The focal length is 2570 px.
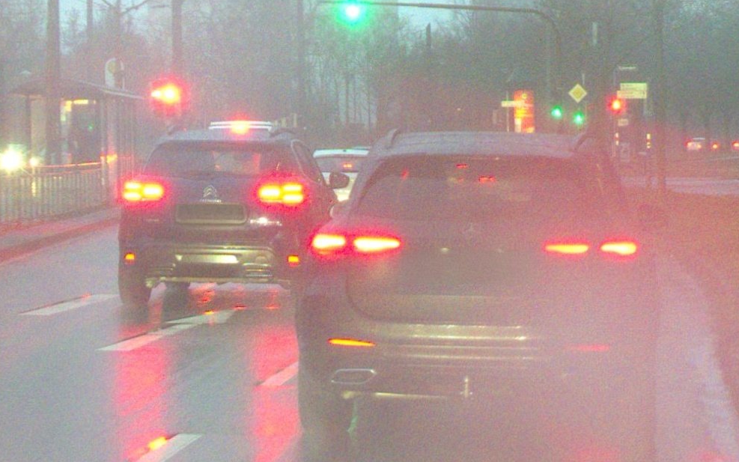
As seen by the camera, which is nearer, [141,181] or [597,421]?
[597,421]

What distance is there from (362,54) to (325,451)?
1902mm

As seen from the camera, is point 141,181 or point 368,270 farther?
point 141,181

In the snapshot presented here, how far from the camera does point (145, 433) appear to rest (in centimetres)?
1228

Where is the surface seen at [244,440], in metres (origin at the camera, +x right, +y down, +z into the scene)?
(-0.59, 0.99, 12.25)

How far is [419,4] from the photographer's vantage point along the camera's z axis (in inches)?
482

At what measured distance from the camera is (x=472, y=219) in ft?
40.5

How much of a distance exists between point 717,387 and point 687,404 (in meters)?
0.17

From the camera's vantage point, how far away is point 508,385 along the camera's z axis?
12.3m

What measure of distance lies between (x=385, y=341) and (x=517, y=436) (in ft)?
2.54

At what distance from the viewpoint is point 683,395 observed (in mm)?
12231

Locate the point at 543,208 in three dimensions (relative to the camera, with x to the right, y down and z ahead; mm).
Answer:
(834, -106, 12262)

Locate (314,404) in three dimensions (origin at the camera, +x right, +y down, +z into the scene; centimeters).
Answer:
(-26, 82, 1230)

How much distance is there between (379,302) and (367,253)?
0.24 meters

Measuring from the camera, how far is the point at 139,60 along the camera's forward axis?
64.7m

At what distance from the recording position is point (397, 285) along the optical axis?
12.3m

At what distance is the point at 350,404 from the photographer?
40.3 ft

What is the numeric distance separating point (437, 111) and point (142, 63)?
52683 millimetres

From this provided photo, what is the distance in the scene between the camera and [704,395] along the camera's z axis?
12241 millimetres

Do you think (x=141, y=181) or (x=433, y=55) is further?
(x=141, y=181)

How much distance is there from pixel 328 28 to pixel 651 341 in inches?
84.5
